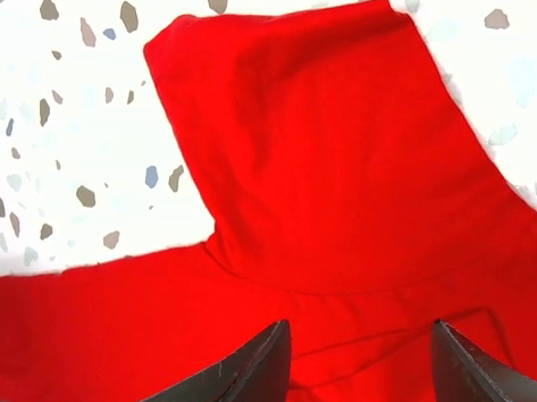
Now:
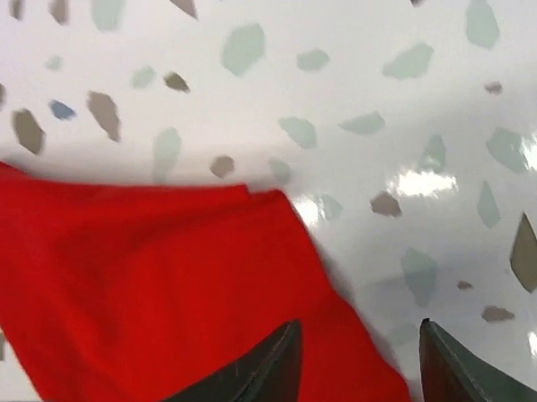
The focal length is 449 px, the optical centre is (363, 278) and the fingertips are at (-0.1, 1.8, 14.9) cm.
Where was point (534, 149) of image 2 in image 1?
out of view
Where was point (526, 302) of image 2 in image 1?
out of view
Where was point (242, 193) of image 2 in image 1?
[384, 5]
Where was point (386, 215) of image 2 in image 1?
[497, 29]
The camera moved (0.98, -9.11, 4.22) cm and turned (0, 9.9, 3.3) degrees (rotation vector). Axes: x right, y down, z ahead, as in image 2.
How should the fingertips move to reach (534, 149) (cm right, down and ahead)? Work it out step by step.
Match in image 1: out of view, so can't triangulate
Depth by eye ≈ 14.6 cm
Right of the camera = (x − centre x) × depth / focal length = (534 − 363) × 14.6 / 449 = 5.6 cm
Down from the camera = (y − centre y) × depth / focal length = (149 − 278) × 14.6 / 449 = -4.2 cm
Offset = (right, down, depth) − fingertips = (5.6, -4.2, 14.6) − (-0.1, 1.8, 14.9) = (5.7, -6.0, -0.3) cm
Between the fingers? no
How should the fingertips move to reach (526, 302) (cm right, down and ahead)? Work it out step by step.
Match in image 1: out of view, so can't triangulate
Depth by eye ≈ 15.8 cm
Right of the camera = (x − centre x) × depth / focal length = (526 − 363) × 15.8 / 449 = 5.7 cm
Down from the camera = (y − centre y) × depth / focal length = (302 − 278) × 15.8 / 449 = 0.8 cm
Offset = (right, down, depth) − fingertips = (5.7, 0.8, 15.8) − (-0.1, 1.8, 14.9) = (5.8, -1.0, 0.9) cm
Between the fingers? no
